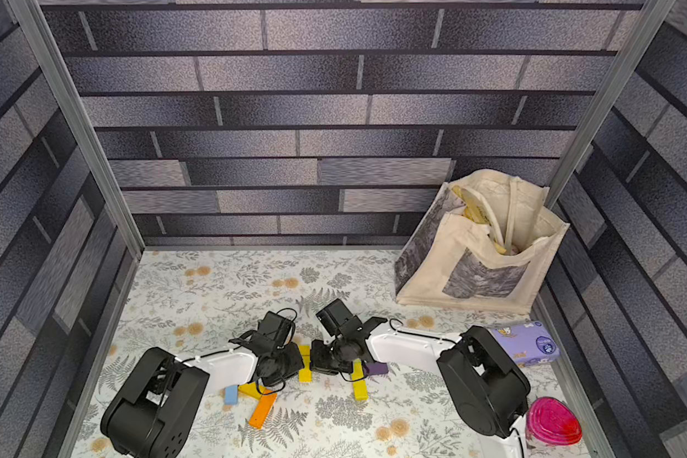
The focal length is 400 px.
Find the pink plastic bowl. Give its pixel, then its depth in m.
(549, 419), 0.798 m
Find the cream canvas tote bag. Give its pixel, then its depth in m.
(478, 245), 0.886 m
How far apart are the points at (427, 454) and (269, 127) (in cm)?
83.4
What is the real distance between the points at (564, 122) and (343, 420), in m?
0.882
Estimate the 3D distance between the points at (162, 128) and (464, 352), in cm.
84.8
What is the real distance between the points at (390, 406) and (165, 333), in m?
0.594
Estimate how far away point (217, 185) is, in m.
1.102
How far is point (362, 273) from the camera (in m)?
1.178
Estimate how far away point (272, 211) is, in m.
1.176
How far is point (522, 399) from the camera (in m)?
0.562
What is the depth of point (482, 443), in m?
0.606
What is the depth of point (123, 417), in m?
0.494
